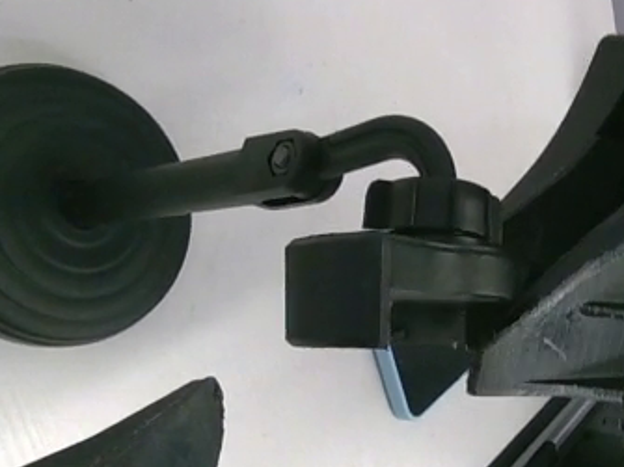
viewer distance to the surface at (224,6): 390 millimetres
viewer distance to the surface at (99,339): 321 millimetres
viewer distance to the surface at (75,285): 310 millimetres
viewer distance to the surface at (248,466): 377 millimetres
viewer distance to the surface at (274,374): 395 millimetres
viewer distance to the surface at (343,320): 147 millimetres
